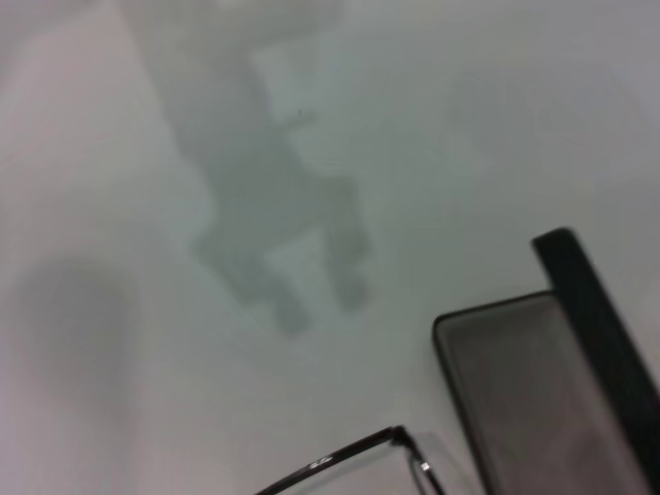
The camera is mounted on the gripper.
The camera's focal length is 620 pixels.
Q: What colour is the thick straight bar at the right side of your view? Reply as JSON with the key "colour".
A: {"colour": "black"}
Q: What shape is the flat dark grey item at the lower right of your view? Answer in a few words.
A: Rectangular with a rounded corner
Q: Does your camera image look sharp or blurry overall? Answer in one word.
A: Blurry
Q: Estimate how far from the lens the spot located at x=517, y=413 is. Use cm.
A: 26.8 centimeters
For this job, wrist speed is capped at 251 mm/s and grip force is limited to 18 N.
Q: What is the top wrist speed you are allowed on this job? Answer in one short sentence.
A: The wrist speed is capped at 251 mm/s.
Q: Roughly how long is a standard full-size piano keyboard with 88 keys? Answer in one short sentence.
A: A standard 88-key piano keyboard is a little over 1.2 metres long.
